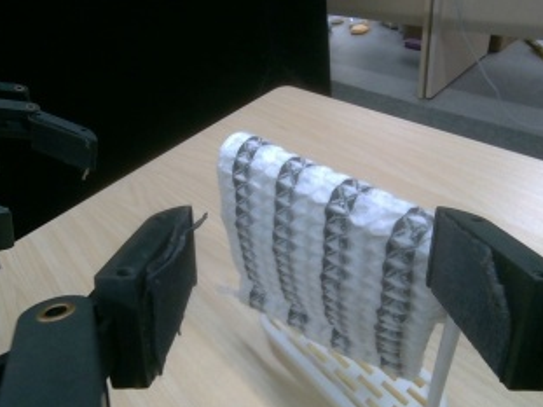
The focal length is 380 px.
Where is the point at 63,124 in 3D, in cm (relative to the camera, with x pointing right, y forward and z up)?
(-12.6, 23.2, 4.8)

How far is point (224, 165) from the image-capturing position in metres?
0.22

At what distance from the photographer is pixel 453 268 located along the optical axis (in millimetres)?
90

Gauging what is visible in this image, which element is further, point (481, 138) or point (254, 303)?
point (481, 138)

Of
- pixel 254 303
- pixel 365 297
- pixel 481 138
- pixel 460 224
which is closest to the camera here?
pixel 460 224

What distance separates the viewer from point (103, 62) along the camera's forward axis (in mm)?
1125

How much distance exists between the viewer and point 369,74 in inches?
80.48

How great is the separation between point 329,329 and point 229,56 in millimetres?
1357

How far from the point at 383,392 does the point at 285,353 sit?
0.08 meters

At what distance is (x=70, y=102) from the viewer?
1099mm

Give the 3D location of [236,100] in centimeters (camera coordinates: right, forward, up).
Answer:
(-14.1, 154.0, 41.7)

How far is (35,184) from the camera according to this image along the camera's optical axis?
44.96 inches

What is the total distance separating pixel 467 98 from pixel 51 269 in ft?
5.81

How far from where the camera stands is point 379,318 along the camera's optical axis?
184 millimetres

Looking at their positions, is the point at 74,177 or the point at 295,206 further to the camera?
the point at 74,177

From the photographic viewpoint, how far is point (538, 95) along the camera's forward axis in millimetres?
1611

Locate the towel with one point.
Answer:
[327, 238]

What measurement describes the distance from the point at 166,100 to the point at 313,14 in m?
0.60
